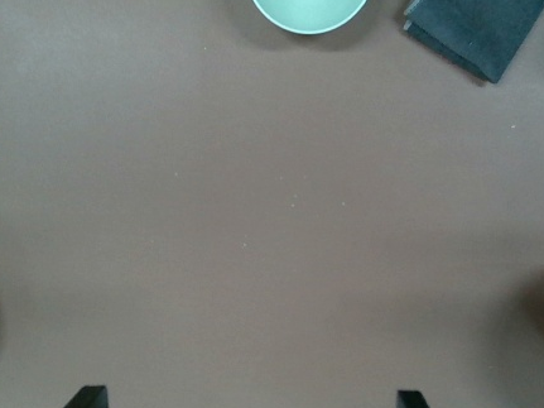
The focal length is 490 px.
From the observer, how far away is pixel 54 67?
1.730 feet

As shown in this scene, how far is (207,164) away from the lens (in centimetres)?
53.6

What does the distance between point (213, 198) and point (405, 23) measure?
0.270 metres

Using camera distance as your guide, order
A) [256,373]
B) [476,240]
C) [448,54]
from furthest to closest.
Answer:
[256,373], [476,240], [448,54]

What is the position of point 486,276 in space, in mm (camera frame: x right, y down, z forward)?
(242, 81, 539)

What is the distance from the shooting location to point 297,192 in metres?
0.535

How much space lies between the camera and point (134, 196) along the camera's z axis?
0.546 m

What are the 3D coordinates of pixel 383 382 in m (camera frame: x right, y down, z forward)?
(0.132, 0.211, 0.566)

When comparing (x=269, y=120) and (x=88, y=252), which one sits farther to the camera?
(x=88, y=252)

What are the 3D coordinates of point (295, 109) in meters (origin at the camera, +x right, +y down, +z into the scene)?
(0.026, -0.100, 0.521)

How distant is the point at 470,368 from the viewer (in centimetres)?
55.7

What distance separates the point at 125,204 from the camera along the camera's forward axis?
1.797 feet

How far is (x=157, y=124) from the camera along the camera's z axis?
1.743ft

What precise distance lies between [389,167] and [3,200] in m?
0.430

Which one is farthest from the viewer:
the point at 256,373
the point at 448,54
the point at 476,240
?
the point at 256,373

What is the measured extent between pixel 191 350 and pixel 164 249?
0.125m

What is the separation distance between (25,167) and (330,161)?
0.335 m

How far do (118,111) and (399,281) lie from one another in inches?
14.18

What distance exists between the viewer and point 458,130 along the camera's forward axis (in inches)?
20.25

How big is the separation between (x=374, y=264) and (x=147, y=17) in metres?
0.358

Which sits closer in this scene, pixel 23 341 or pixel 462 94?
pixel 462 94

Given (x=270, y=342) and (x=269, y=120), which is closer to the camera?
(x=269, y=120)

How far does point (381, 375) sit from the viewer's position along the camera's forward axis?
565 millimetres
